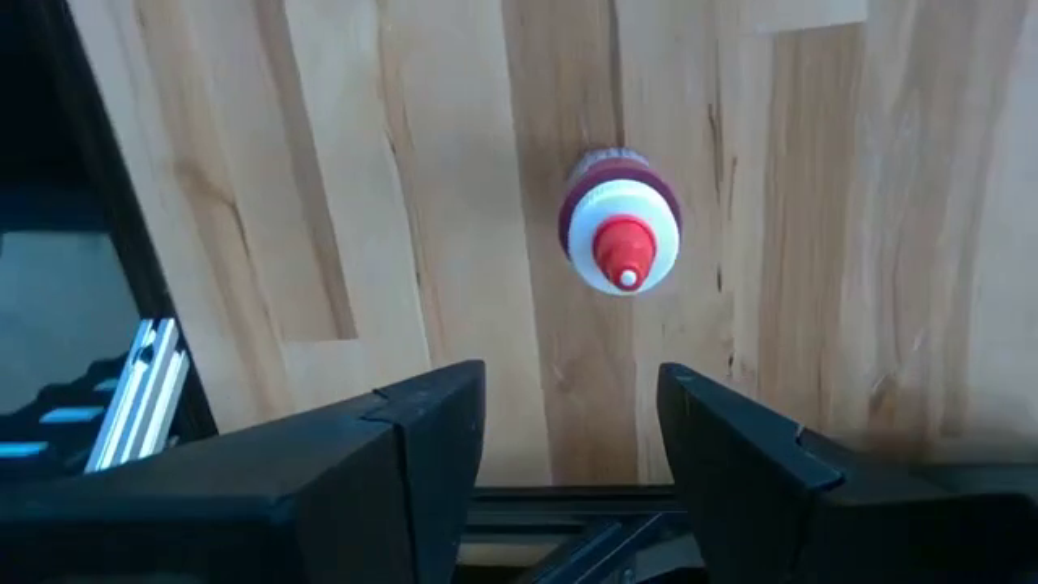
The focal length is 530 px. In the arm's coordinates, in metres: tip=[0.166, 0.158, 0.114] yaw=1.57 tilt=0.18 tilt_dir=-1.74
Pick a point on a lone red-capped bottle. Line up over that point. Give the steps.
Lone red-capped bottle: pixel (618, 236)
Spot straight below the gripper: (603, 244)
Offset right in the picture ≈ 0.006 m
Offset up in the picture ≈ 0.026 m
Picture right, in the arm's axes = (cos(yaw), sin(yaw)) = (cos(1.57), sin(1.57)) = (0.001, 1.000)
Picture up, in the arm's axes = (-sin(yaw), cos(yaw)) = (-1.000, 0.001)
Move = offset right × picture right + offset up × picture up = 0.006 × (0.001, 1.000) + 0.026 × (-1.000, 0.001) = (-0.026, 0.006) m
Target = tip + move = (0.166, 0.158) + (-0.026, 0.006) = (0.140, 0.164) m
Length of the move = √((-0.026)² + 0.006²) = 0.027 m
Lined up before the move (within 0.02 m)? 0.027 ≥ 0.02, so no
